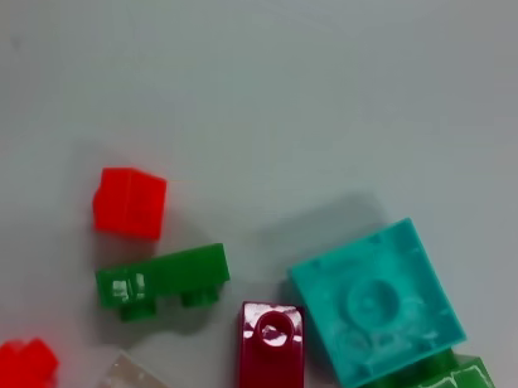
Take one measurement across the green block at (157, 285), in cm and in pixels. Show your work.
True size: about 3.1 cm
Edges: (100, 299), (227, 270)
Apparent size = sqrt((227 - 100)^2 + (299 - 270)^2) = 130 px
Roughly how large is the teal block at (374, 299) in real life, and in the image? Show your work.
True size: about 3.1 cm
Edges: (349, 245), (406, 366)
Apparent size = sqrt((406 - 349)^2 + (366 - 245)^2) = 134 px
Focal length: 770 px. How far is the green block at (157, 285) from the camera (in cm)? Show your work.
Depth = focal length * true size / apparent size = 770 * 3.1 / 130 = 18.4 cm
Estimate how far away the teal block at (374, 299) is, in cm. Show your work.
Depth = focal length * true size / apparent size = 770 * 3.1 / 134 = 17.8 cm
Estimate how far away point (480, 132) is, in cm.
20.1
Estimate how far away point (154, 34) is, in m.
0.21
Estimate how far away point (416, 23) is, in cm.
20.5
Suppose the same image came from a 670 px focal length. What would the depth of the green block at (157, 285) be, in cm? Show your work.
Depth = focal length * true size / apparent size = 670 * 3.1 / 130 = 16.0 cm
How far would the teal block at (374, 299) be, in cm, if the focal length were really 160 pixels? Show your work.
Depth = focal length * true size / apparent size = 160 * 3.1 / 134 = 3.7 cm
